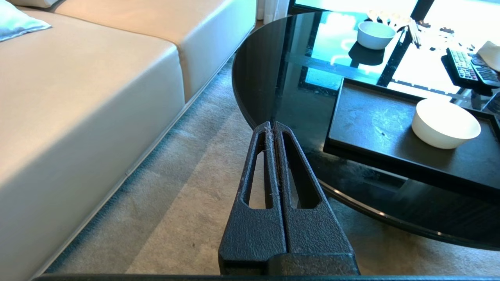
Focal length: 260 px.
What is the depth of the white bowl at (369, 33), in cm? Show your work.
Actual size ≈ 10.2 cm
Edges: (357, 31), (390, 39)
Size in the image = √((390 - 357)² + (39 - 31)²) = 34 px
Distance = focal length · actual size / size in the image = 260 · 10.2 / 34 = 78.0 cm
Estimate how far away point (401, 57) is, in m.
0.795
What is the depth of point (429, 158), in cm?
50.0
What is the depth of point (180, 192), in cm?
92.6
